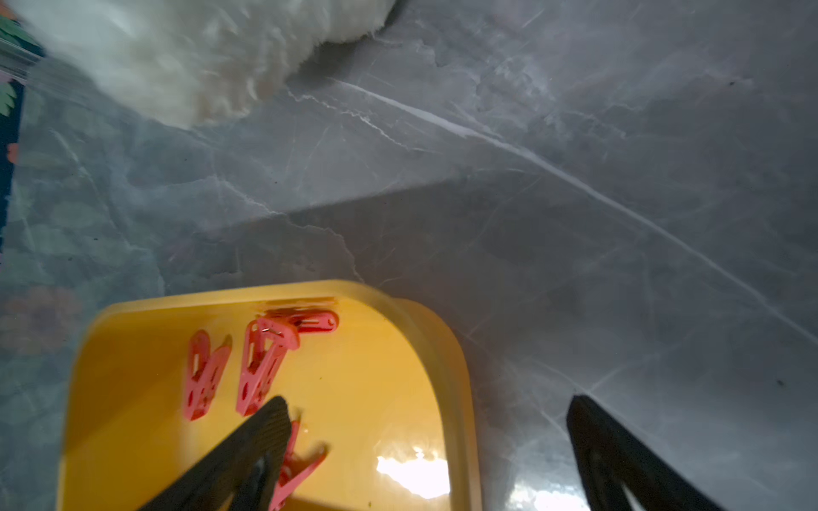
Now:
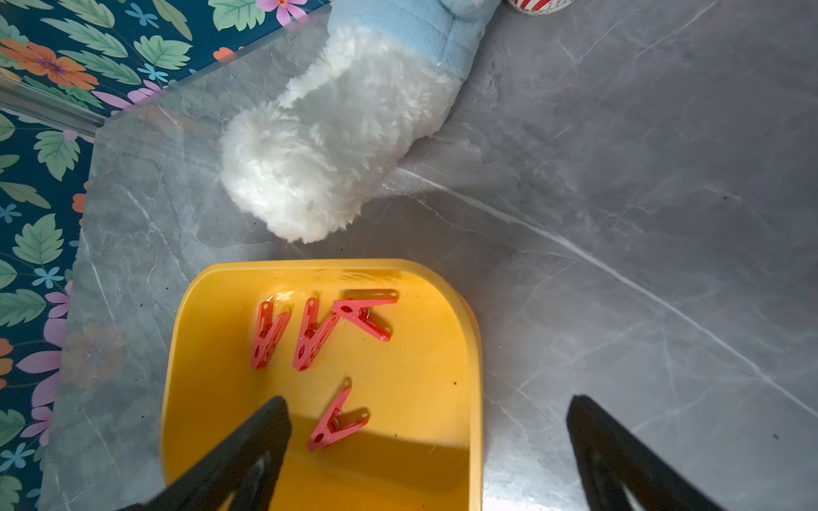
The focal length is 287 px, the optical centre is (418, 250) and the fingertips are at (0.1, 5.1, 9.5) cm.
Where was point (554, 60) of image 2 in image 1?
out of view
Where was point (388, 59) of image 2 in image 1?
out of view
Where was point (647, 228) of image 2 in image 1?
[630, 130]
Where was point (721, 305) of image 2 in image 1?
[720, 221]
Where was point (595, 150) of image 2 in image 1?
[571, 39]
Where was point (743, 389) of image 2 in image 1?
[742, 324]
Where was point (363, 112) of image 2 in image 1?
out of view
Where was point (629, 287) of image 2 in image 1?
[605, 205]
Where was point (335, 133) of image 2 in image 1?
out of view
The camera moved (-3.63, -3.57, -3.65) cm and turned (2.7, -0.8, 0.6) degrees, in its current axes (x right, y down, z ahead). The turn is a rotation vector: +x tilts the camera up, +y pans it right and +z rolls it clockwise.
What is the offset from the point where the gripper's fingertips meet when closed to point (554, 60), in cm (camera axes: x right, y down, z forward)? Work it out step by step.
In image 1: out of view, so can't triangulate
Depth by eye ~ 20.8 cm
Right of the camera ~ 9.9 cm
Down from the camera ~ -12.9 cm
From the fingertips = (right, down, depth) - fingertips = (9.9, -12.9, 20.8) - (0.1, 5.1, 9.5) = (9.8, -18.0, 11.3) cm
Would the fingertips close on that exact spot? no
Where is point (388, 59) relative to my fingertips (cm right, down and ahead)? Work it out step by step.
In image 1: out of view, so can't triangulate
Depth by eye ~ 16.5 cm
Right of the camera ~ -1.7 cm
Down from the camera ~ -10.2 cm
From the fingertips = (right, down, depth) - fingertips = (-1.7, -10.2, 16.5) - (0.1, 5.1, 9.5) = (-1.8, -15.3, 7.0) cm
Would the fingertips close on that exact spot? no
